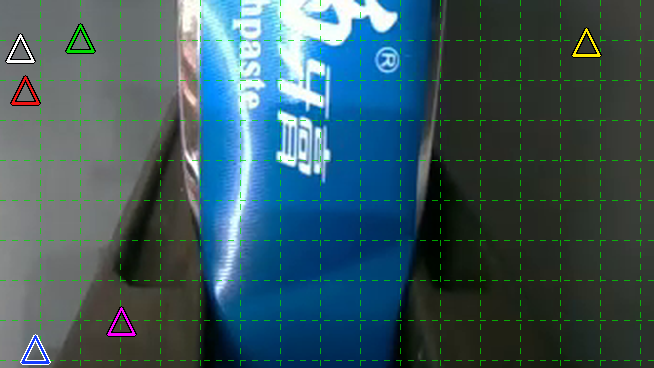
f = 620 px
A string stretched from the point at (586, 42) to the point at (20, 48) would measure 17.3 cm.
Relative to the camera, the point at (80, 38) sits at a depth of 14.9 cm.
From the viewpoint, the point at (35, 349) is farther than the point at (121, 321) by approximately 5.6 cm.
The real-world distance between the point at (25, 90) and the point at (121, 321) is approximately 8.7 cm.
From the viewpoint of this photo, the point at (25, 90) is 14.0 cm away.
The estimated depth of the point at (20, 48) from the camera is 14.2 cm.
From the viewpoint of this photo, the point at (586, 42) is 21.5 cm away.
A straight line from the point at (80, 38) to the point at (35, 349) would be 7.4 cm long.
